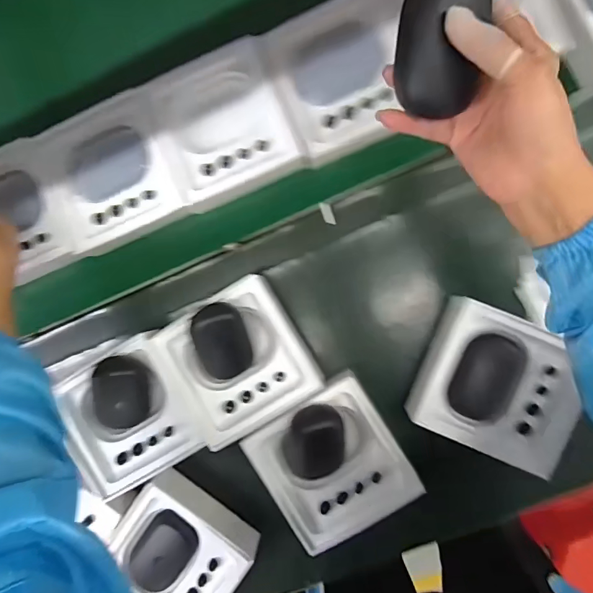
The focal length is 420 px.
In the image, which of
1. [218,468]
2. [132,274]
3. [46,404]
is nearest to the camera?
[46,404]

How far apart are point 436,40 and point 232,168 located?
24.0cm

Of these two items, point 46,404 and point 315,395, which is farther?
point 315,395

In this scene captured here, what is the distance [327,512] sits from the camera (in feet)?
1.419

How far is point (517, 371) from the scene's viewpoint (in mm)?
419

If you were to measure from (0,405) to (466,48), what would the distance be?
0.396 metres

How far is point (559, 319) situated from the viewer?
0.933 ft

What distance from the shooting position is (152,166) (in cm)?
44.2

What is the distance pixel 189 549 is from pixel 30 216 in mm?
403

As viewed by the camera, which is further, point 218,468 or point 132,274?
point 132,274

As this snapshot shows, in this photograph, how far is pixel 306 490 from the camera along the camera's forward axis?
1.443 feet

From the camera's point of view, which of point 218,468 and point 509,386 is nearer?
point 509,386

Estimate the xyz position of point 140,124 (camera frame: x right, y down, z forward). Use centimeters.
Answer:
(-16.8, -18.4, 44.2)

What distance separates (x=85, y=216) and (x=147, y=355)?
17.0cm

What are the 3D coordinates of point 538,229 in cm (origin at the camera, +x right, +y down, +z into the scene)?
(16.1, -4.4, 27.9)

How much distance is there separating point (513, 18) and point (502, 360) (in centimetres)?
29.5

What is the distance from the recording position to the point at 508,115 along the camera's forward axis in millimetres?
256

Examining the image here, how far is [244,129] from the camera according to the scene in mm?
436

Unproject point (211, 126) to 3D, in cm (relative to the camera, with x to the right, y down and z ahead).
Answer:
(-9.1, -18.1, 43.8)

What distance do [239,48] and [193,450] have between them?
42.3cm

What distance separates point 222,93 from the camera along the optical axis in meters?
0.435

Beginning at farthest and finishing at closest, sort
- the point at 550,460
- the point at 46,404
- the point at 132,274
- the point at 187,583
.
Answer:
1. the point at 132,274
2. the point at 187,583
3. the point at 550,460
4. the point at 46,404

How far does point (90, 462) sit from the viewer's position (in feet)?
1.483
